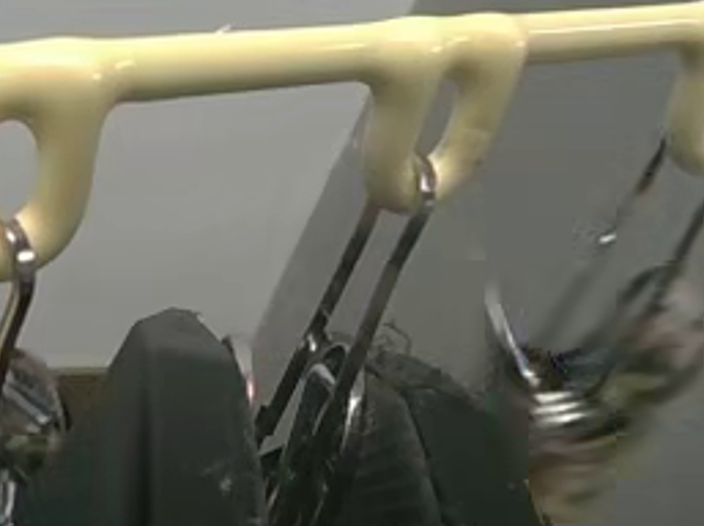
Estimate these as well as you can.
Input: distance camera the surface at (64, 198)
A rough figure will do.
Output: 0.10 m.
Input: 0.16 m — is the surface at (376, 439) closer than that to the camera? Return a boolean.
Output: True
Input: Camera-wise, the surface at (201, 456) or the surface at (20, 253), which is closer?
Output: The surface at (201, 456).
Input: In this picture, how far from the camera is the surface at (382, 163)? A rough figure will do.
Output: 0.12 m.
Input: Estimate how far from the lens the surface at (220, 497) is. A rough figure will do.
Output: 0.07 m.
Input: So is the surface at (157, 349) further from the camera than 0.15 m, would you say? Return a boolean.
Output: False
